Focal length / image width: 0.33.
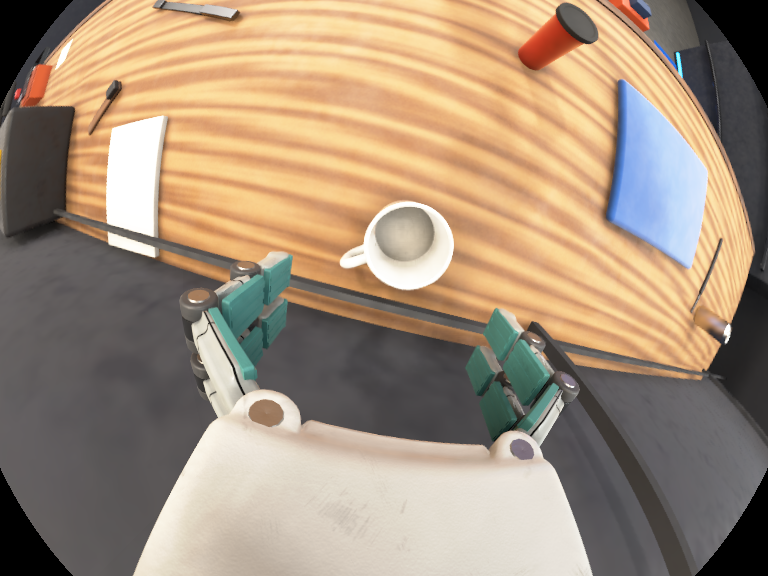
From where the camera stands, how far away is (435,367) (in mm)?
324

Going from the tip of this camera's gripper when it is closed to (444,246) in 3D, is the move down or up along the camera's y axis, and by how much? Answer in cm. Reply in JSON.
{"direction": "up", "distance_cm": 6.3}

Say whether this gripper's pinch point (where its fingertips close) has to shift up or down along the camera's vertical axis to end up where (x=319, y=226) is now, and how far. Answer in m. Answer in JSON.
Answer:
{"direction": "up", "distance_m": 0.101}

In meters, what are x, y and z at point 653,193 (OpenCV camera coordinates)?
(0.494, -0.173, 0.255)

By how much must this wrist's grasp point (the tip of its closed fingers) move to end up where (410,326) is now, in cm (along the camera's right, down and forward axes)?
(3.9, 4.2, 24.0)

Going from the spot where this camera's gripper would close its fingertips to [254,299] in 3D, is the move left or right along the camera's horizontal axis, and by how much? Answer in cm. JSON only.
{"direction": "left", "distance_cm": 5.7}

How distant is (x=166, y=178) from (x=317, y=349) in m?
0.40

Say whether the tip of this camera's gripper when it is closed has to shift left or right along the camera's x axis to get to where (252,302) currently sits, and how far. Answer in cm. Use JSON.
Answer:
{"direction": "left", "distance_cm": 5.6}

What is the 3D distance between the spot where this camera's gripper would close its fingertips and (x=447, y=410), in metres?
0.17

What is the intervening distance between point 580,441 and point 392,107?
0.50 meters

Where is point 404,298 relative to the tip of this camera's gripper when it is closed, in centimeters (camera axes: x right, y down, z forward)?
(2.8, -0.2, 22.3)

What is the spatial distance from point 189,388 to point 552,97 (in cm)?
57.4

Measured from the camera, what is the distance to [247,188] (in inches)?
12.30

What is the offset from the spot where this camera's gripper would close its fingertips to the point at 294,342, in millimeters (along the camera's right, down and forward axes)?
(-112, 49, 147)

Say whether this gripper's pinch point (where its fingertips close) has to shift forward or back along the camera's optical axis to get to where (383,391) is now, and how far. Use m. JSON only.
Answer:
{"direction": "forward", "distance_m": 0.113}

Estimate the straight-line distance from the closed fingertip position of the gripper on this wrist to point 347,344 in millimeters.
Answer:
190

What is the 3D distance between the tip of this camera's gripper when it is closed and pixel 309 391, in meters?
0.14

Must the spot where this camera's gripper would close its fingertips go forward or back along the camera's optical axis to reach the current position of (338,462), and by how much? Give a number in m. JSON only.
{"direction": "back", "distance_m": 0.109}

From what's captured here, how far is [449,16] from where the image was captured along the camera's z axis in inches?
8.07

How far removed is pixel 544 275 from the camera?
349mm
